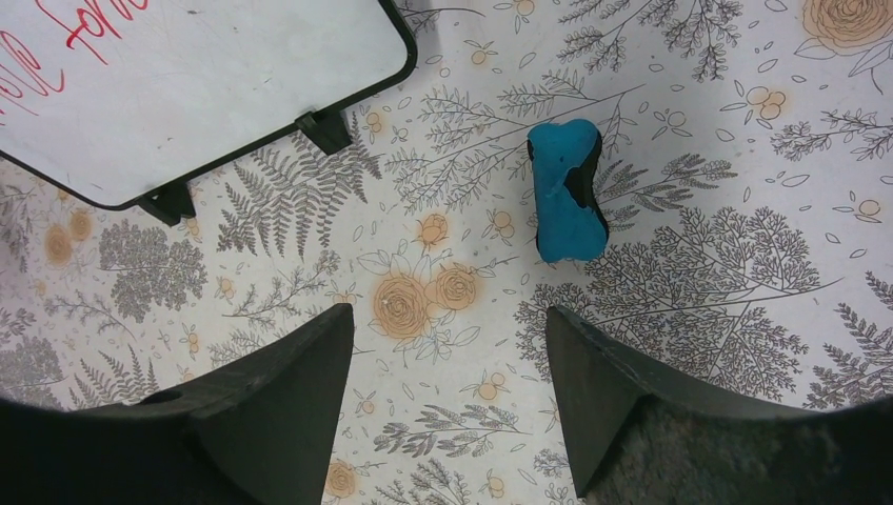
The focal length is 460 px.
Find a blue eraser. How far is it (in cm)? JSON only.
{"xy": [562, 144], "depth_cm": 23.3}
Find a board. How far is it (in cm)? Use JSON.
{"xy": [150, 84], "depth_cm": 26.3}
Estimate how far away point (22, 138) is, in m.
0.298
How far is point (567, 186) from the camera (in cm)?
23.2
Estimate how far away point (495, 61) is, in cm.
26.6
